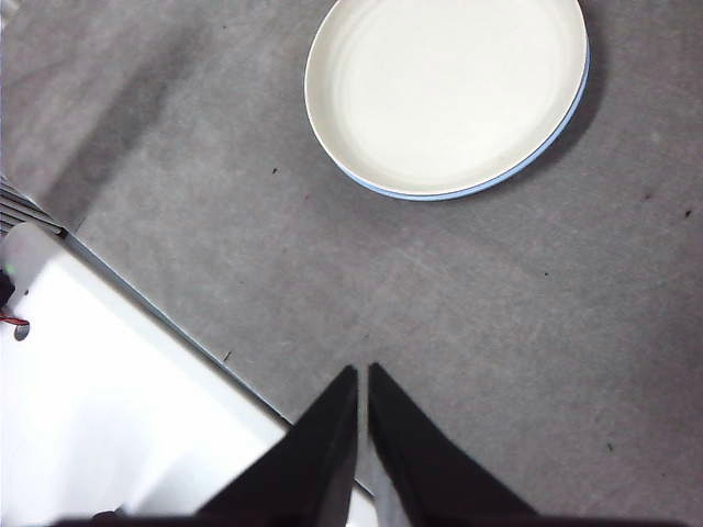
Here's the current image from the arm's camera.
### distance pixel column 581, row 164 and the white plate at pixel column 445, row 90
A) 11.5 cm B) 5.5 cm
A

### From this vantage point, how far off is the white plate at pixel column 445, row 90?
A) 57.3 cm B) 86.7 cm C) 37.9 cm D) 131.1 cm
C

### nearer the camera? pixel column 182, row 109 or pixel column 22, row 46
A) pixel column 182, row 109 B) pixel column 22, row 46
A

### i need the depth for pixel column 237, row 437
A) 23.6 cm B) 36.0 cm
B

